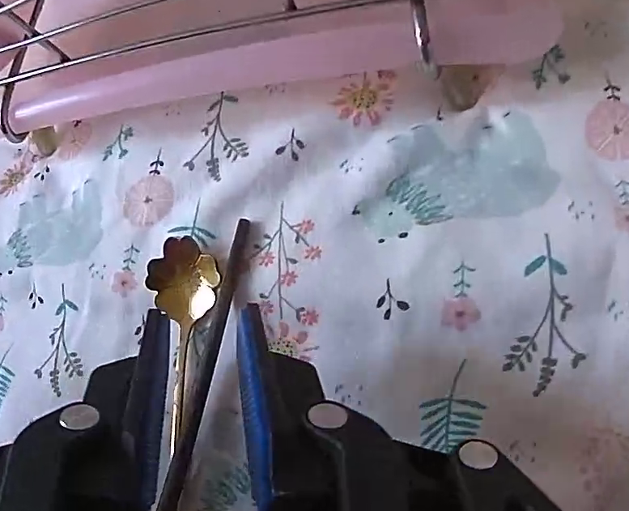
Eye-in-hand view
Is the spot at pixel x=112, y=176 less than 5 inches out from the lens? No.
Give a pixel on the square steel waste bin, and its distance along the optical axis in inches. I don't see a square steel waste bin.
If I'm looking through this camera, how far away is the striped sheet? There isn't a striped sheet in this view.
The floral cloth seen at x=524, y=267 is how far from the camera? About 5.5 inches.
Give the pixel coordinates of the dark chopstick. x=228, y=283
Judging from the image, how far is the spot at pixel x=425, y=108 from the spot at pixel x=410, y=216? About 1.6 inches.
